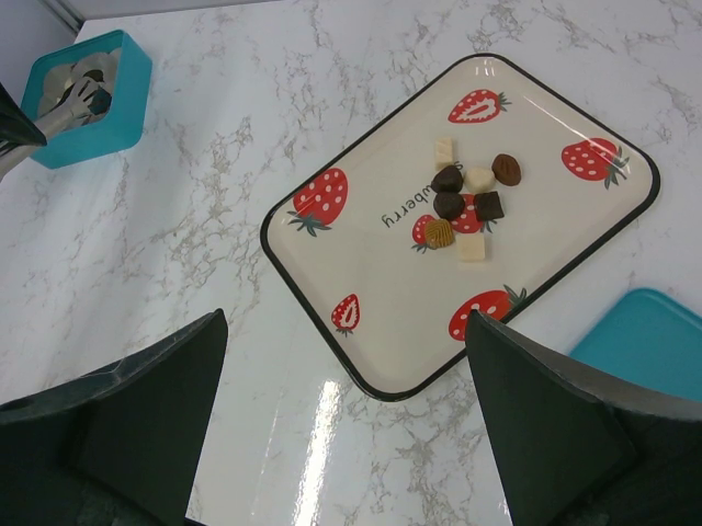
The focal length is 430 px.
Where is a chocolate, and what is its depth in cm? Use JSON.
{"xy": [450, 180], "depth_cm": 45.2}
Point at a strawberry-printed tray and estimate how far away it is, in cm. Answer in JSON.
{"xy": [388, 300], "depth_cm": 44.0}
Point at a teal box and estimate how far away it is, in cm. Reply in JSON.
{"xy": [113, 134], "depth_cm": 60.7}
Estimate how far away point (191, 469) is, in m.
0.117
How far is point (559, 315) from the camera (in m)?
0.392
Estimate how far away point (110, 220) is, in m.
0.596
